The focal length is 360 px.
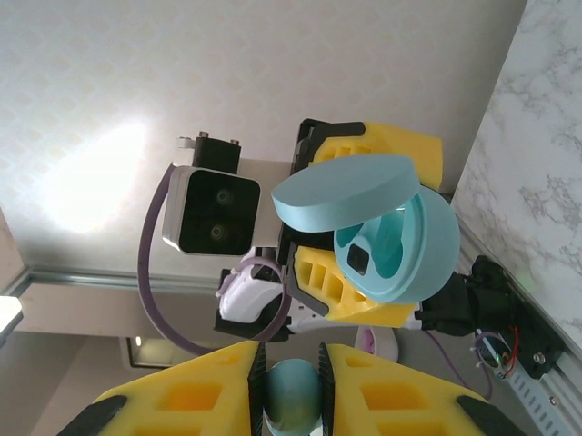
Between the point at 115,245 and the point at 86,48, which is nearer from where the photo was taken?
the point at 86,48

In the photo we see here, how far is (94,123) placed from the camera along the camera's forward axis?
657 millimetres

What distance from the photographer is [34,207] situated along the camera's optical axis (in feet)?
2.42

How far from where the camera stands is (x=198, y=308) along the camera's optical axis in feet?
2.90

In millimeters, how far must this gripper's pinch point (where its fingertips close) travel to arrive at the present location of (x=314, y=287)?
79

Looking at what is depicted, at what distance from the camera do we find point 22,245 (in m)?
0.79

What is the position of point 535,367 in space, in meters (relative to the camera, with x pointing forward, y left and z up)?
(0.461, -0.318, -0.196)

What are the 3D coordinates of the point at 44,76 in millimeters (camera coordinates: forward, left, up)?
(613, 433, 246)

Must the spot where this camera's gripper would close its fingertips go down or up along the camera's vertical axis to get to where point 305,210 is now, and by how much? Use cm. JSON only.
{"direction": "up", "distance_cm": 3.8}

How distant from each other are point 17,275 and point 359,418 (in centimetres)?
102.1

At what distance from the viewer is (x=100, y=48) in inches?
23.44

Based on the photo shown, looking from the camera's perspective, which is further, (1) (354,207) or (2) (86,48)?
(2) (86,48)

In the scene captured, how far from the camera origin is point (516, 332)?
0.49 metres

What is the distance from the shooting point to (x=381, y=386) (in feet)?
0.23

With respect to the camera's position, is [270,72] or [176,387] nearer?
[176,387]

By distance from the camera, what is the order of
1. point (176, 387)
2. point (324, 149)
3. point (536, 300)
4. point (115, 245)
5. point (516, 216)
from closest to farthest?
point (176, 387)
point (324, 149)
point (536, 300)
point (516, 216)
point (115, 245)

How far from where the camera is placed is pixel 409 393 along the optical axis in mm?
68

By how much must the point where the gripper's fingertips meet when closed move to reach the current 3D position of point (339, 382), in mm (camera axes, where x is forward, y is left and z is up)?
(-25, -8, 4)

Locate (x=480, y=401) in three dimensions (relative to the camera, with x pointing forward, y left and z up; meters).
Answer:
(0.061, -0.033, -0.032)

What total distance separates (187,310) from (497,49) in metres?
0.87

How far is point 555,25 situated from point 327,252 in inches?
21.88

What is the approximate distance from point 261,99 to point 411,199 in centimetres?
59.5

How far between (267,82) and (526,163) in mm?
441

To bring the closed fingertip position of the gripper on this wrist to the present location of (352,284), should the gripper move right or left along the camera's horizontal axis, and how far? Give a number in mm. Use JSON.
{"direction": "right", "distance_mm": 22}

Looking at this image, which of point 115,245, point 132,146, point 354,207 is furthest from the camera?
point 115,245

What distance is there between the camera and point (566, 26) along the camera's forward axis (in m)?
0.47

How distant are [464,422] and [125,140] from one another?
732mm
